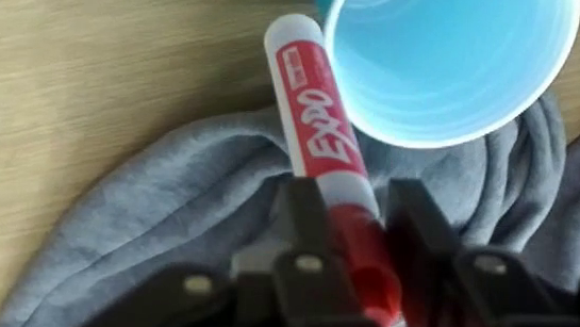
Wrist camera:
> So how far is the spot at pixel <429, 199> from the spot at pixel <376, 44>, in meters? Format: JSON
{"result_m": 0.210}
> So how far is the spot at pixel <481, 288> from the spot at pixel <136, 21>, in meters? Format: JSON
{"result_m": 0.300}
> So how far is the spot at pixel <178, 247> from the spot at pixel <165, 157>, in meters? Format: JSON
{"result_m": 0.063}
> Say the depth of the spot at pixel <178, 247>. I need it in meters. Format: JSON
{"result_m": 0.421}
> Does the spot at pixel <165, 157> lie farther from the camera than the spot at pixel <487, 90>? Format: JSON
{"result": true}
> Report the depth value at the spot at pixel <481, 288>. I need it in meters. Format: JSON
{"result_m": 0.124}
